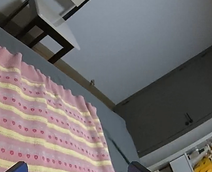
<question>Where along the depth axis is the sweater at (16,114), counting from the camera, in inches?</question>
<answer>That's 12.2 in.</answer>
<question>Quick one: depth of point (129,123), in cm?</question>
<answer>Roughly 298.3 cm.</answer>
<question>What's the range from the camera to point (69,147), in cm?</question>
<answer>It's about 40.1 cm away.</answer>
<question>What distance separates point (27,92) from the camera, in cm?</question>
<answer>The depth is 37.9 cm.</answer>
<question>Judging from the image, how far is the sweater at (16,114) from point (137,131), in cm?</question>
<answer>Straight line: 270.4 cm.</answer>
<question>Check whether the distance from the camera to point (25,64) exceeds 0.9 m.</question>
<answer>no</answer>
